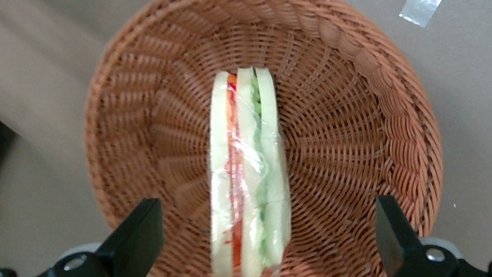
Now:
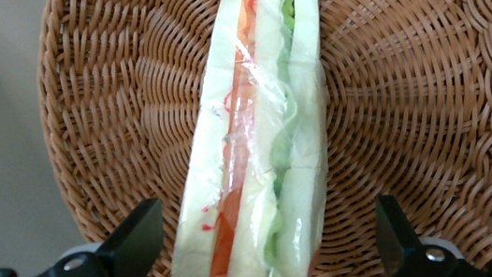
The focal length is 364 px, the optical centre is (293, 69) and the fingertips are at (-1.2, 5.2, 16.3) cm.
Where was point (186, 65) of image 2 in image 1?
[188, 130]
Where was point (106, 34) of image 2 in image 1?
[128, 114]
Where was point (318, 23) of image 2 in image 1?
[275, 107]
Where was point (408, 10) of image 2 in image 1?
[332, 86]
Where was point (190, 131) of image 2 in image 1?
[195, 174]
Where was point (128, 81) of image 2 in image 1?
[146, 143]
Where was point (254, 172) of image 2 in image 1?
[248, 208]
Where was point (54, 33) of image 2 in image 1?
[96, 122]
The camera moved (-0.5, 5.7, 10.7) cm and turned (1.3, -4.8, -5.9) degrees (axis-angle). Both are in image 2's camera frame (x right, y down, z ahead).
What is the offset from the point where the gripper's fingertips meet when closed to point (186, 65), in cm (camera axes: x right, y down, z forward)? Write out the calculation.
Same point in image 1: (188, 130)
Lens distortion: small
With the camera's turn undone = (188, 130) rotated by (-1.3, 4.8, 5.9) degrees = (214, 128)
Disparity in y = 128 − 65 = 63 px
Pixels from centre = 128 − 69 = 59 px
Depth = (focal length × move down − pixels from centre × move ahead) ÷ disparity = (364 × 5.7 − 59 × 10.7) ÷ 63 = (2074.8 − 631.3) ÷ 63 = 1443.5 ÷ 63 = 22.9 cm
Right of the camera = (x − centre x) × depth ÷ focal length = (186 − 293) × 22.9 ÷ 364 = -6.7 cm
Down from the camera = (y − centre y) × depth ÷ focal length = (65 − 69) × 22.9 ÷ 364 = -0.3 cm
From the fingertips = (right, down, depth) − fingertips = (-6.7, -0.3, 22.9) − (-1.2, 5.2, 16.3) = (-5.5, -5.5, 6.6) cm
Would the fingertips close on that exact spot? no
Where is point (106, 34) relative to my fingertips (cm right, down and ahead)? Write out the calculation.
Same point in image 1: (128, 114)
Lens distortion: small
With the camera's turn undone = (128, 114) rotated by (-1.3, 4.8, 5.9) degrees = (159, 106)
Disparity in y = 106 − 34 = 72 px
Pixels from centre = 106 − 69 = 37 px
Depth = (focal length × move down − pixels from centre × move ahead) ÷ disparity = (364 × 5.7 − 37 × 10.7) ÷ 72 = (2074.8 − 395.9) ÷ 72 = 1678.9 ÷ 72 = 23.3 cm
Right of the camera = (x − centre x) × depth ÷ focal length = (106 − 293) × 23.3 ÷ 364 = -12.0 cm
Down from the camera = (y − centre y) × depth ÷ focal length = (34 − 69) × 23.3 ÷ 364 = -2.2 cm
From the fingertips = (right, down, depth) − fingertips = (-12.0, -2.2, 23.3) − (-1.2, 5.2, 16.3) = (-10.8, -7.4, 7.0) cm
Would the fingertips close on that exact spot? no
